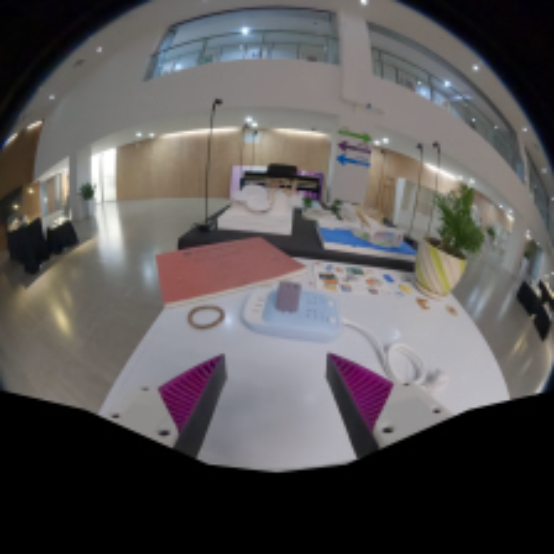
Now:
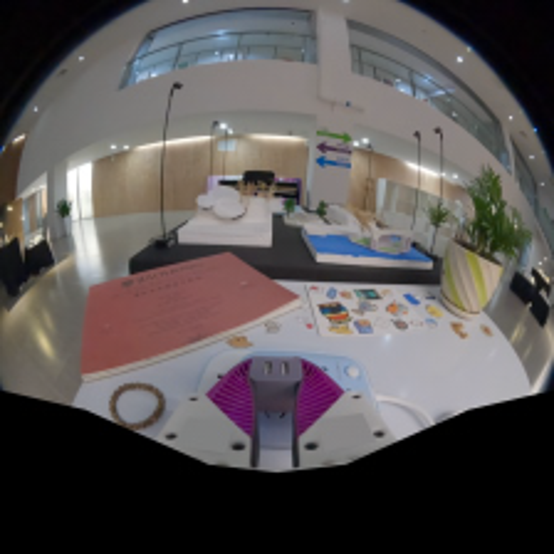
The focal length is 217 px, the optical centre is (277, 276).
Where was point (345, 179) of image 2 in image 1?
[363, 177]
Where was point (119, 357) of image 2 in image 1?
[193, 292]
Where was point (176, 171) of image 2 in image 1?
[202, 160]
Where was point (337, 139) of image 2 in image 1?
[358, 139]
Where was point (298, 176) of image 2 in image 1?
[320, 171]
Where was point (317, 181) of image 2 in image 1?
[337, 178]
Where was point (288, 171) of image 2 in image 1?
[310, 165]
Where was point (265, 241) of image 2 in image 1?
[286, 230]
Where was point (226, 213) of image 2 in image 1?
[256, 207]
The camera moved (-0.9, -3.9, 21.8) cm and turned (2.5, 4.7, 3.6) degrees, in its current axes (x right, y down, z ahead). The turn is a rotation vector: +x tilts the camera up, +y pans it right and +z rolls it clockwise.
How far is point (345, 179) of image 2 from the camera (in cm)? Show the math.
In image 1: (363, 177)
Lens distortion: too large to triangulate
Estimated depth ≈ 302.7 cm
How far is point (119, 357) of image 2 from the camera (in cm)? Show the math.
In image 1: (193, 292)
Lens distortion: too large to triangulate
Estimated depth ≈ 21.2 cm
